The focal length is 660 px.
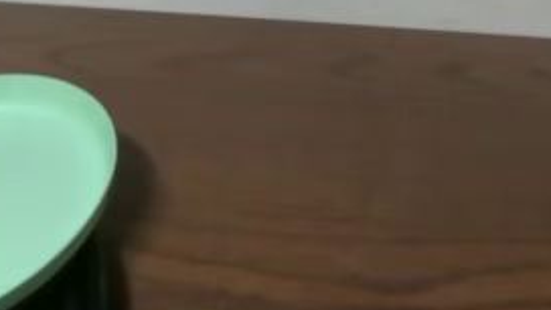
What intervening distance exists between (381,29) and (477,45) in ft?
0.279

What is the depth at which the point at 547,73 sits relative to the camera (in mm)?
535

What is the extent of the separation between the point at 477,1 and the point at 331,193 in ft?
0.912

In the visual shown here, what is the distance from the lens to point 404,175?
1.373 ft

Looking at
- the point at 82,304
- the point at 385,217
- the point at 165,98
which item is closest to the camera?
the point at 82,304

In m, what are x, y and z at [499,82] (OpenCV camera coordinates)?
(0.178, -0.059, 0.524)

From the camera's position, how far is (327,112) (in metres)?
0.479

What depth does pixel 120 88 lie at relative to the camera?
0.499 metres

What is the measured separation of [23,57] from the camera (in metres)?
0.536

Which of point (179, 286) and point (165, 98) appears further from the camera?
point (165, 98)

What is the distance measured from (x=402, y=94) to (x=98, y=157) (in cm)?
24.9

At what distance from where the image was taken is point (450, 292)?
33.9cm

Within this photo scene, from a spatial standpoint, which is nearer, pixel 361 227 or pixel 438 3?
pixel 361 227

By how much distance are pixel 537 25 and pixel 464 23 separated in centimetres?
6.4

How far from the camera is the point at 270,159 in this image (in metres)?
0.429

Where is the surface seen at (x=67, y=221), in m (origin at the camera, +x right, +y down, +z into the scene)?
(-0.102, 0.032, 0.324)

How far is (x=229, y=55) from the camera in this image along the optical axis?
549mm

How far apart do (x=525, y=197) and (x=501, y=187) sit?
0.60 inches

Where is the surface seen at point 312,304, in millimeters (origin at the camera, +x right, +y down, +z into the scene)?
(18, 72, 330)

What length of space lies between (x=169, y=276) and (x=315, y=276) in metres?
0.075

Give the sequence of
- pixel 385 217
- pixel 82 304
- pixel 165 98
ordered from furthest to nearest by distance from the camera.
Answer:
pixel 165 98 → pixel 385 217 → pixel 82 304

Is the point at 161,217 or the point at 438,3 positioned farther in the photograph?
the point at 438,3

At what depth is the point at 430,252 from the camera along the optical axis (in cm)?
36.2
